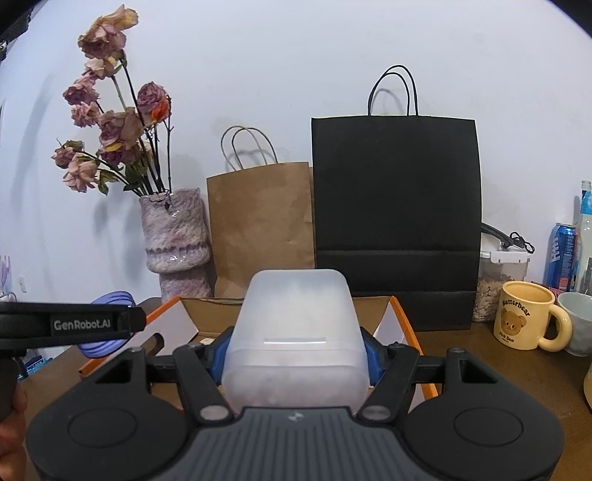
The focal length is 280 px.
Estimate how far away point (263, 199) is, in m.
0.473
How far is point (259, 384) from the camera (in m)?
0.086
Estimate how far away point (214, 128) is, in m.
0.514
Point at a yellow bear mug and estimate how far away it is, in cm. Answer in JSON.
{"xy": [527, 306], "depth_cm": 28.3}
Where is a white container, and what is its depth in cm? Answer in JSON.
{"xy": [296, 351], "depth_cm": 9.2}
